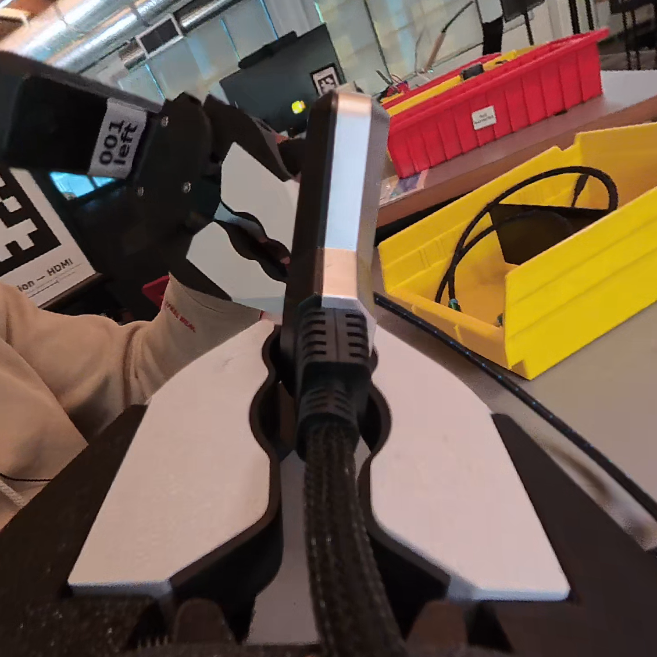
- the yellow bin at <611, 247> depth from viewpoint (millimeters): 357
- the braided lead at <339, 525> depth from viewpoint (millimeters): 66
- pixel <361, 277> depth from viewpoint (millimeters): 106
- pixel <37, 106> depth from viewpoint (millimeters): 201
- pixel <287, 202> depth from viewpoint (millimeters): 213
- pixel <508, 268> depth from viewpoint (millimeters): 558
